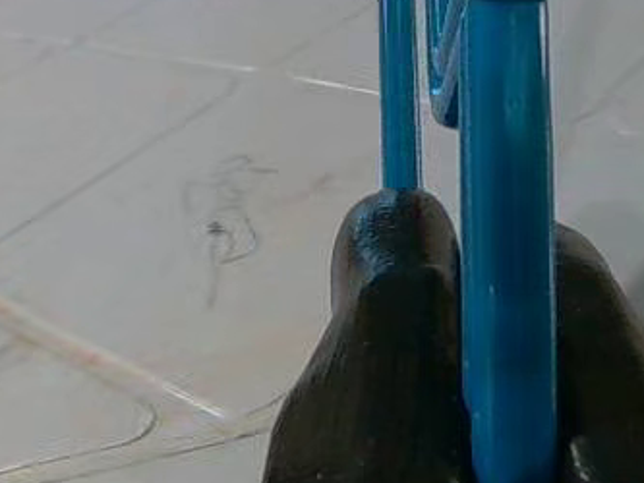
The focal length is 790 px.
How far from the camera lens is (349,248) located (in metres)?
0.093

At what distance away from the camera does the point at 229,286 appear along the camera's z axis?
0.203 meters

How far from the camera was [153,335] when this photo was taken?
197 millimetres

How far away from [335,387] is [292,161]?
0.587ft

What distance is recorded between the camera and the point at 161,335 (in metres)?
0.196

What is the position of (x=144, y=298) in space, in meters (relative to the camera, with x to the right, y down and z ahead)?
(-0.045, 0.014, 0.210)

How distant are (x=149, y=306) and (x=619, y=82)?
15.3 centimetres

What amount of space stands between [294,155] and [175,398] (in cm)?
9.1

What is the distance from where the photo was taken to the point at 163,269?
0.217 m

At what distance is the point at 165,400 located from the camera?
0.590ft

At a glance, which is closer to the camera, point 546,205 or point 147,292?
point 546,205

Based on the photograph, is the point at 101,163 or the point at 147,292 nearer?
the point at 147,292

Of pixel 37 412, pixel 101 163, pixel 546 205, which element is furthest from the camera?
pixel 101 163

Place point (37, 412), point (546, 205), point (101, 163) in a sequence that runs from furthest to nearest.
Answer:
point (101, 163)
point (37, 412)
point (546, 205)

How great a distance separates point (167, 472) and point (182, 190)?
0.103 meters

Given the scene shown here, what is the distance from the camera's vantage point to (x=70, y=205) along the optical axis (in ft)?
0.841

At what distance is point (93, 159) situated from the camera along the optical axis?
0.904 feet

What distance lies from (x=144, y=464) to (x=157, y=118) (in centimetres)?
15.2

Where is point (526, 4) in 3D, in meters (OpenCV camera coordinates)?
(0.016, -0.018, 0.057)

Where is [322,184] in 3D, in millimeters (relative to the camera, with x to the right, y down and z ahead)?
(0, -17, 226)

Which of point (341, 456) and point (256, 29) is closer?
point (341, 456)

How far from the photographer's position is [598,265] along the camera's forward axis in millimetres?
78

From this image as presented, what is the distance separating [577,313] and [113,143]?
23.6 cm
